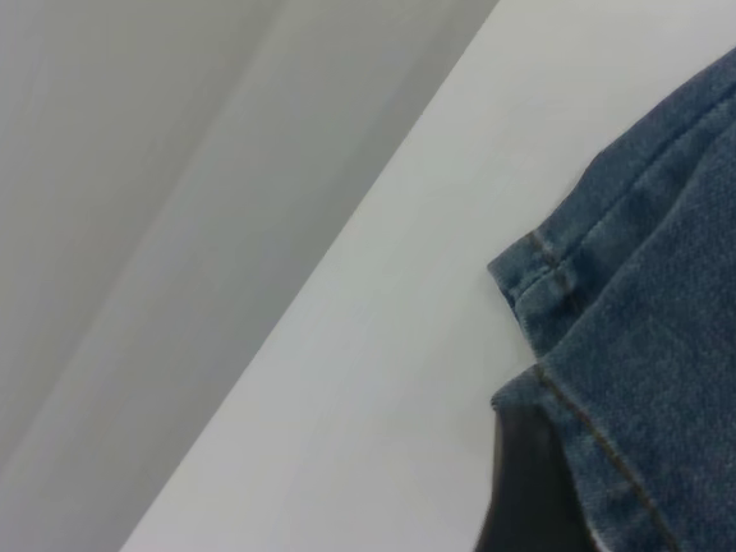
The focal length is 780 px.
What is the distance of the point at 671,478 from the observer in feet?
0.633

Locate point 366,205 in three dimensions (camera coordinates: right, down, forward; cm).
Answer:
(-0.1, -2.5, 27.9)

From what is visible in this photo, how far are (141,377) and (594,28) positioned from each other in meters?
0.215

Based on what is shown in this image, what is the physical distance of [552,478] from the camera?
0.327 ft

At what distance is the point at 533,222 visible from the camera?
0.236 metres

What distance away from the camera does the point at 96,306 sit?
310 mm

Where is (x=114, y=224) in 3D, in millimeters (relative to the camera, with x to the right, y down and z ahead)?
(-95, -19, 300)

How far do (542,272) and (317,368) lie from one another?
8.7 cm

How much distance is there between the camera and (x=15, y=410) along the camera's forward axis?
324 mm

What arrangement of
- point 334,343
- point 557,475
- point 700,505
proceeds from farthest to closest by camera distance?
point 334,343 > point 700,505 > point 557,475

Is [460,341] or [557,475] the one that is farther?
[460,341]

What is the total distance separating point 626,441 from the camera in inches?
7.88

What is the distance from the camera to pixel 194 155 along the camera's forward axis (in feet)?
0.975

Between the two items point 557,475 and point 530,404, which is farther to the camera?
point 530,404

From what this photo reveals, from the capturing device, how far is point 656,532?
0.635 ft

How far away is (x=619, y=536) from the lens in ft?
0.652

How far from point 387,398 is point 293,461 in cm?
4.2

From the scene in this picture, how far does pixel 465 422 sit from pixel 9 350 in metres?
0.184

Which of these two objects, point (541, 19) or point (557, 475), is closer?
point (557, 475)

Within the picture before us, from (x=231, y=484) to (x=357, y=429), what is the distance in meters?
0.057

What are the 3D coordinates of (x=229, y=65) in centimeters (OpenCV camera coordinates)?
(-5.0, -7.7, 29.0)

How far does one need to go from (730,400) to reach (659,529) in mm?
36

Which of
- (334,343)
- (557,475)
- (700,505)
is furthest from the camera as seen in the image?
(334,343)
